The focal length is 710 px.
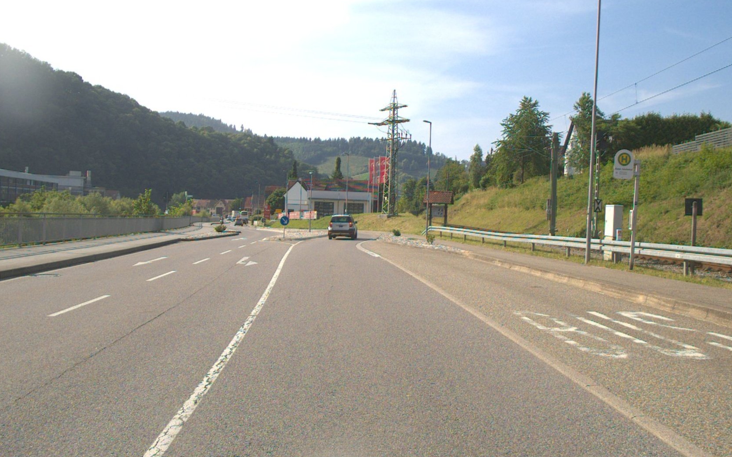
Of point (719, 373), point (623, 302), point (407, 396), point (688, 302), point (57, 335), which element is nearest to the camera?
point (407, 396)

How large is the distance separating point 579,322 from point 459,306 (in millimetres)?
2341

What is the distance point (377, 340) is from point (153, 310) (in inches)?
165

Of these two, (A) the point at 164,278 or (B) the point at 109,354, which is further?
(A) the point at 164,278

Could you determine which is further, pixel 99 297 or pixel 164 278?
pixel 164 278

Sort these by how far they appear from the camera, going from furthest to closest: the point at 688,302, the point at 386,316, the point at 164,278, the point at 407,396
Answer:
the point at 164,278 → the point at 688,302 → the point at 386,316 → the point at 407,396

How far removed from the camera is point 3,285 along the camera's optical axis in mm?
14891

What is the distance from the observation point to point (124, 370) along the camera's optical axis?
6.97m

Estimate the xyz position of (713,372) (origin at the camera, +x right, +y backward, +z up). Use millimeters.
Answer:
(3462, -7087, -1373)

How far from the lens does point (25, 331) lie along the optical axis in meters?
9.18

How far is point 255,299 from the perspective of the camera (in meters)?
12.7

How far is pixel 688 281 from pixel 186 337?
1088 centimetres

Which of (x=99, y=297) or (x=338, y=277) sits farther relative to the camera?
(x=338, y=277)

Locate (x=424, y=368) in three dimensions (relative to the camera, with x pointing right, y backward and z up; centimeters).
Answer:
(60, -720, -136)

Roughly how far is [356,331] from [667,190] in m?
43.1

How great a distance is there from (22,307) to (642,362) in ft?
30.8

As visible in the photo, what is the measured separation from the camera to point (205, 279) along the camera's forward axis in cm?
1628

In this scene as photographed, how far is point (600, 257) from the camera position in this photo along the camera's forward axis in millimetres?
22348

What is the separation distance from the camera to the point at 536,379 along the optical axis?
6.82m

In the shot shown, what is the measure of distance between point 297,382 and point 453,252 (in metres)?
21.6

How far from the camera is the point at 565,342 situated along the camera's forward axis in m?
8.58

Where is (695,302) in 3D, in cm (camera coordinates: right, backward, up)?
(528, -1136, -113)

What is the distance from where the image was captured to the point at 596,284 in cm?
1524
